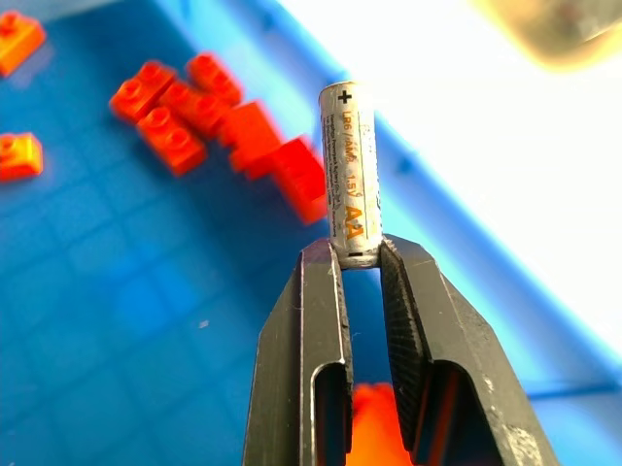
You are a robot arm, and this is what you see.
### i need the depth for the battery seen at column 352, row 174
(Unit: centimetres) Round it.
9 cm

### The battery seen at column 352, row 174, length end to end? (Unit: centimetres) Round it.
5 cm

